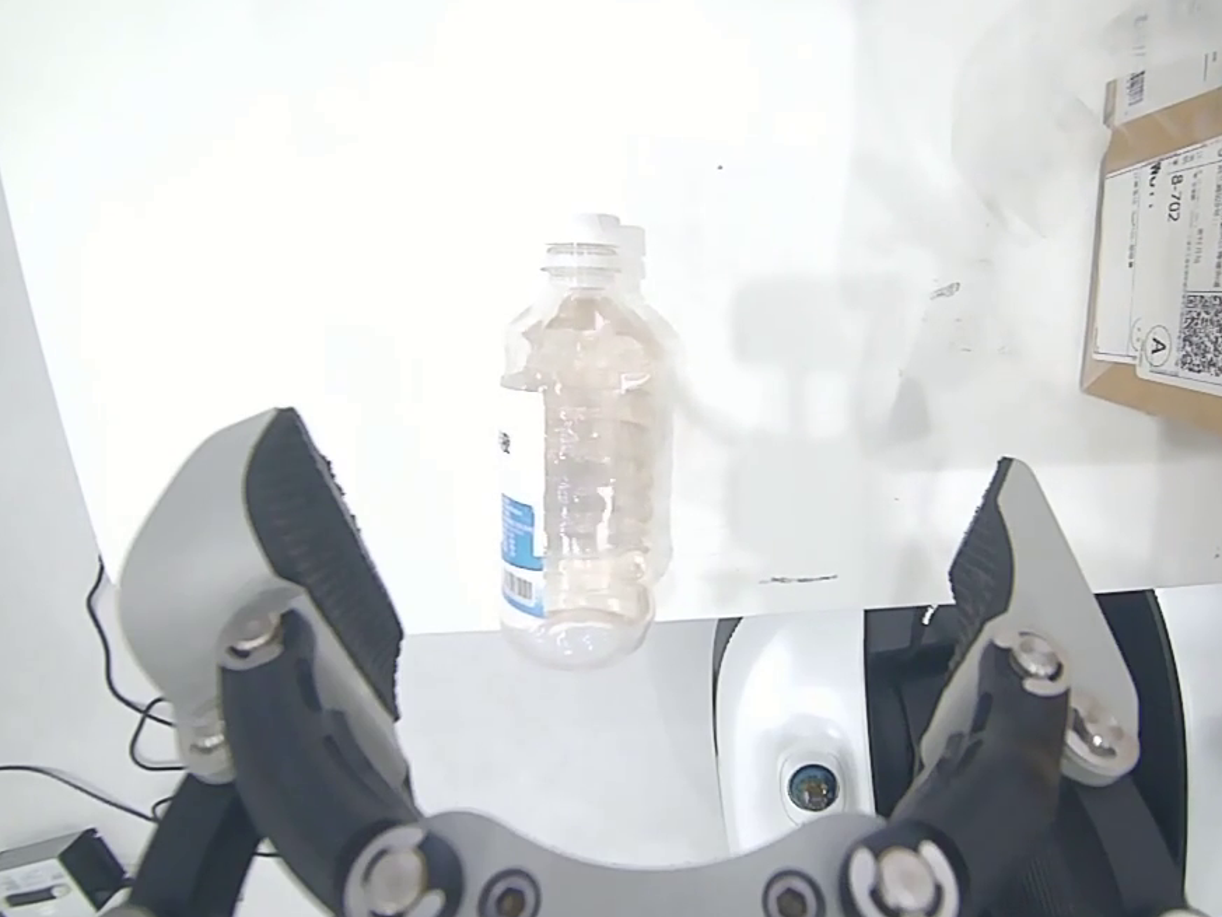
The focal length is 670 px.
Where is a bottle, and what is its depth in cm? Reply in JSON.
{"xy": [587, 371], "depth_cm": 27.5}
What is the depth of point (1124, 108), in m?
0.250
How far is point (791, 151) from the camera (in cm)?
28.0
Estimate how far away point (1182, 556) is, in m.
0.303
